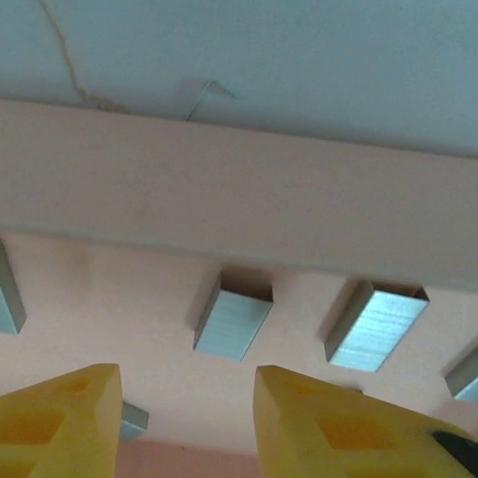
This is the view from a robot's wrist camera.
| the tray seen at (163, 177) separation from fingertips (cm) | 5 |
